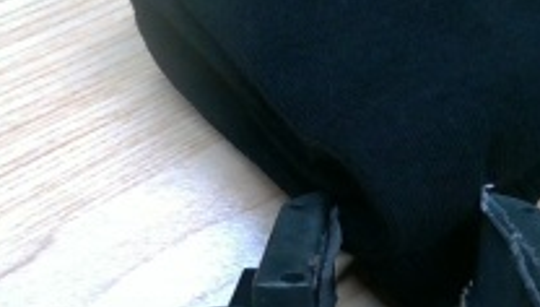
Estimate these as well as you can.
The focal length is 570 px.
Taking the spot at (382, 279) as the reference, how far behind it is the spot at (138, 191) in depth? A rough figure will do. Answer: 33 millimetres.
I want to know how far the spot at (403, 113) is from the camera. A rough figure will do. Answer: 86 millimetres.
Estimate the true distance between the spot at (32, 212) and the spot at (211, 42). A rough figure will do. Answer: 54 millimetres.
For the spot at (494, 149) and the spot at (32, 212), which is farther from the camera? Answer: The spot at (32, 212).
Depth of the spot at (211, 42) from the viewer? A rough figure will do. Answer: 97 millimetres.
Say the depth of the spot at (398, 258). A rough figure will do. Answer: 85 millimetres.
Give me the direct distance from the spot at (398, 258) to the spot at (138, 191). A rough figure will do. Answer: 61 millimetres.
